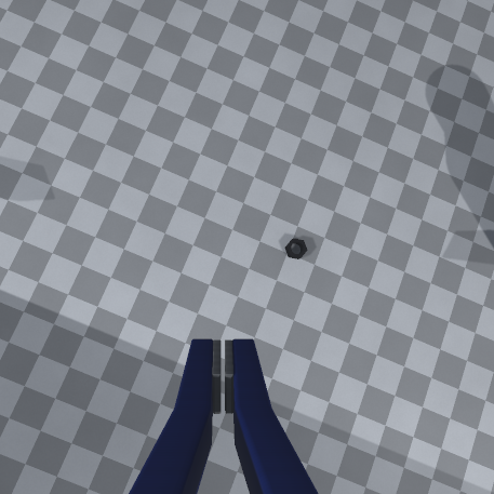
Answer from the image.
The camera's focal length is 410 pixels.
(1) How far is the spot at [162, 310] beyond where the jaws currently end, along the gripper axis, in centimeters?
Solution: 9.3 centimeters
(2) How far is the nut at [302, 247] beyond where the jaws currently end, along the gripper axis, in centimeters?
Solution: 11.3 centimeters
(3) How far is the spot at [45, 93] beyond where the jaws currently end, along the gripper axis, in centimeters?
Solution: 14.7 centimeters
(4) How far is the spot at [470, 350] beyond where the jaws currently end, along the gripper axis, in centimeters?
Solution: 9.5 centimeters
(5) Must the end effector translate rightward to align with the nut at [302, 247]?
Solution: yes
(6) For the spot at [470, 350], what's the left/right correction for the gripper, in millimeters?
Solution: 133 millimeters to the right
